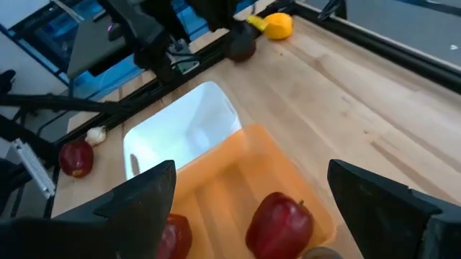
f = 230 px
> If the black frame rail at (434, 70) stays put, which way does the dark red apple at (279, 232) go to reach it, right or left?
right
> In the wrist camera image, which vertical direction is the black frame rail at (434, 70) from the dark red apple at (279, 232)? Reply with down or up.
up
